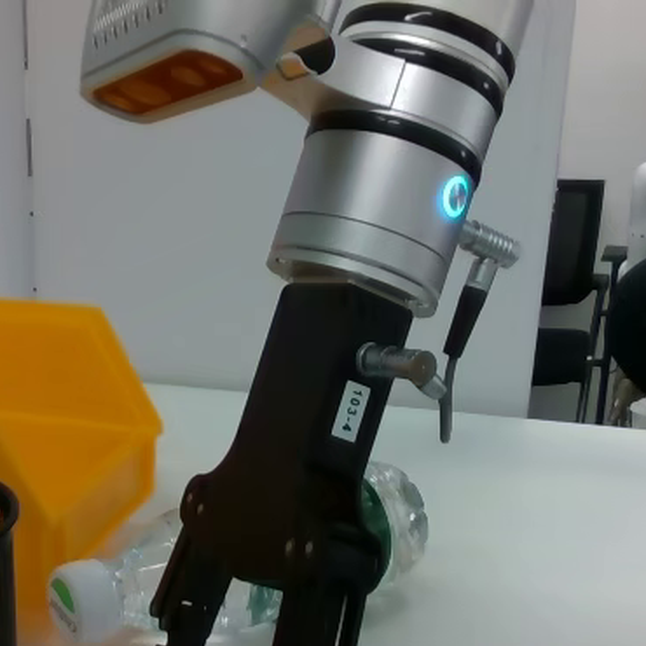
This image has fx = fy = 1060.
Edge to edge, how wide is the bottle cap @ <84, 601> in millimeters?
29 millimetres
